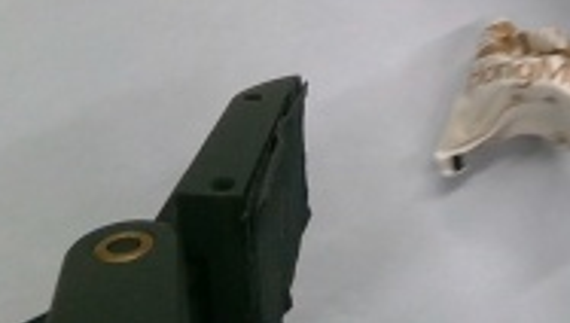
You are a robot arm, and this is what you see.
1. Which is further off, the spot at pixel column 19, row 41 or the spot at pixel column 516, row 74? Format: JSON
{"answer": "spot at pixel column 19, row 41"}
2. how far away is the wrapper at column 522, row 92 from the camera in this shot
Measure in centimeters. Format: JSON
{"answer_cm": 14.2}
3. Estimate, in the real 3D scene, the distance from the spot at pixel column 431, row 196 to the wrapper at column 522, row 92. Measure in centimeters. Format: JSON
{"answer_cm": 3.4}
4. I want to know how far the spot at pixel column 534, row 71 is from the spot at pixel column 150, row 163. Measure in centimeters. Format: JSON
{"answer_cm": 8.9}
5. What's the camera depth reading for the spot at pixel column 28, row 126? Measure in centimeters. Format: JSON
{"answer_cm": 16.0}
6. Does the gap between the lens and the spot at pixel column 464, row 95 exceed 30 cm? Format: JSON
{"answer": false}
